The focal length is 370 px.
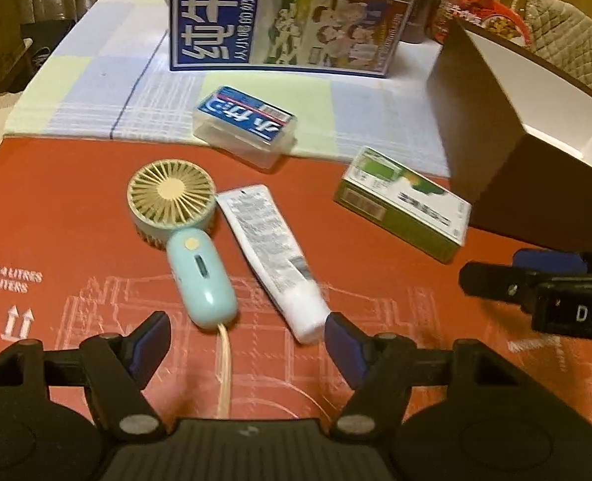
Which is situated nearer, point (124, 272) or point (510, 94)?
point (124, 272)

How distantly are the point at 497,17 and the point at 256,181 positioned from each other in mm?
569

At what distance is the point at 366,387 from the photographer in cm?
7.7

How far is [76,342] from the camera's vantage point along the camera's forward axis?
205mm

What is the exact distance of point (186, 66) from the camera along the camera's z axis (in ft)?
1.224

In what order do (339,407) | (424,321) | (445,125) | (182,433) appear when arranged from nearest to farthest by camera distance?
1. (182,433)
2. (339,407)
3. (424,321)
4. (445,125)

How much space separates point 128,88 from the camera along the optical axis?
1.131ft

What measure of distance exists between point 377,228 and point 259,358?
151 mm

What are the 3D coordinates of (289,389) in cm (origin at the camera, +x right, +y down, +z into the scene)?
(-0.2, 9.5, 22.4)

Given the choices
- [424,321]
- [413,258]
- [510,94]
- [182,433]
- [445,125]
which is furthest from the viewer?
[510,94]

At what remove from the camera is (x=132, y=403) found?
6.5cm

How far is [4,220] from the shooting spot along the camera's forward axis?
0.235m

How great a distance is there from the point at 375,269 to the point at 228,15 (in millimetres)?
290

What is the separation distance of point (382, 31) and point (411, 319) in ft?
1.082

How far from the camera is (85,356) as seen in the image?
81mm

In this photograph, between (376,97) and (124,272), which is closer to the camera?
(124,272)

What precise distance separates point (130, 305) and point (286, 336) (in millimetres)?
108

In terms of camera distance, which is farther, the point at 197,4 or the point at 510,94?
the point at 510,94

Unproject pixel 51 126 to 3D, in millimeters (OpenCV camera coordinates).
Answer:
(-239, -113, 297)

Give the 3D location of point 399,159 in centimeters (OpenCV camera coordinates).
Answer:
(10.8, -8.2, 36.4)

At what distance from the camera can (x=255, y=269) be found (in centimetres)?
25.2

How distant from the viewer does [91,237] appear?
0.819 feet

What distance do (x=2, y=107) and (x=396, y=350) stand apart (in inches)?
38.02
